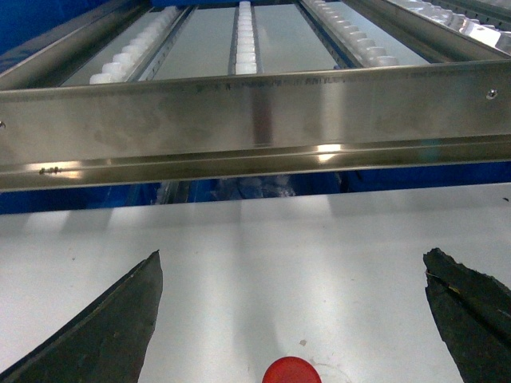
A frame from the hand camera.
- the red button at column 291, row 372 forward separation from the gripper tips along the gripper's axis: 45 mm
- required vertical TCP shift to the red button at column 291, row 372, wrist frame: Down: 130 mm
